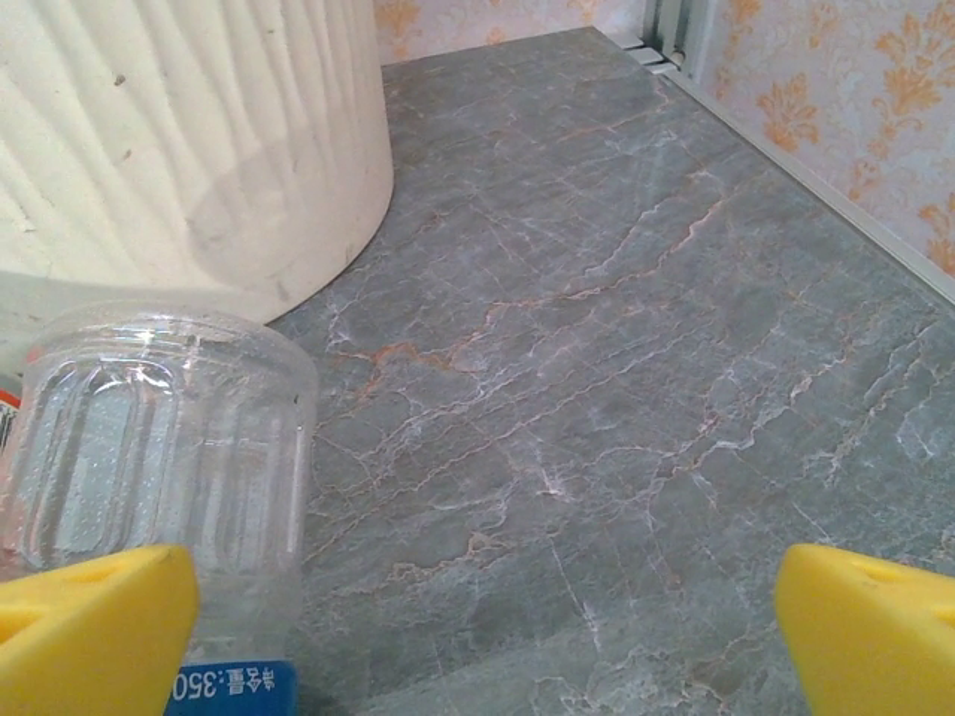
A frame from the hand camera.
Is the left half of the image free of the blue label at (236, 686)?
no
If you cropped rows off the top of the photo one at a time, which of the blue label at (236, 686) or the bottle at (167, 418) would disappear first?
the bottle
